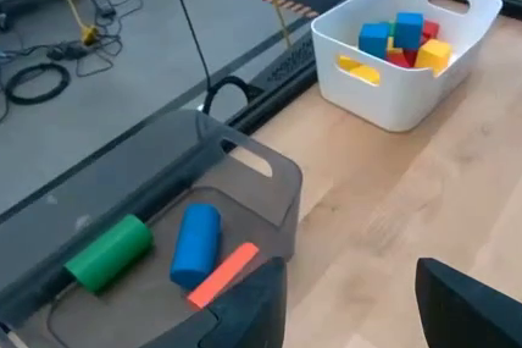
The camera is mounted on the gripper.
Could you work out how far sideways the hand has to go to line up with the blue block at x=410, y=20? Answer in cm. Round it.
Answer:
Best guess: 10 cm to the right.
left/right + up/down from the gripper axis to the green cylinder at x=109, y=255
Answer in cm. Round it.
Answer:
Move 17 cm to the left and 8 cm down.
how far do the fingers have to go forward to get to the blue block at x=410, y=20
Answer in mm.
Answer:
391 mm forward.
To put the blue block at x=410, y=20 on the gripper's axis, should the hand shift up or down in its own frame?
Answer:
For pointing at the blue block at x=410, y=20, the required vertical shift in the gripper frame is up.
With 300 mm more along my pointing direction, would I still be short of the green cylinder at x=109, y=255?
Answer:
no
